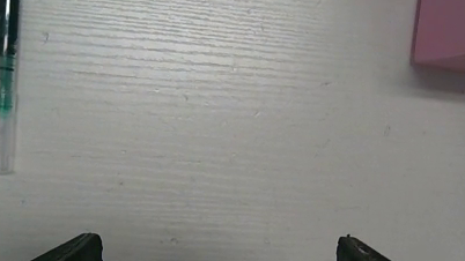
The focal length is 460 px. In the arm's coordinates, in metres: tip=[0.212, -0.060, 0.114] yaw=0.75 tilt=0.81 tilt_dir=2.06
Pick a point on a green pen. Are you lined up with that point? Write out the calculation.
Green pen: at (5, 29)
Spot straight below the gripper: (174, 205)
Error right in the image ≈ -0.081 m
Error up in the image ≈ 0.088 m
Image right, in the arm's axes = (cos(yaw), sin(yaw)) = (cos(0.75), sin(0.75)) = (0.732, 0.682)
Image up, in the arm's axes = (-sin(yaw), cos(yaw)) = (-0.682, 0.732)
Move = error right × image right + error up × image up = -0.081 × (0.732, 0.682) + 0.088 × (-0.682, 0.732) = (-0.119, 0.009) m
Target = tip + move = (0.212, -0.060) + (-0.119, 0.009) = (0.093, -0.051) m
Distance to move = √((-0.119)² + 0.009²) = 0.119 m
Lined up (within 0.02 m)? 0.119 ≥ 0.02, so no
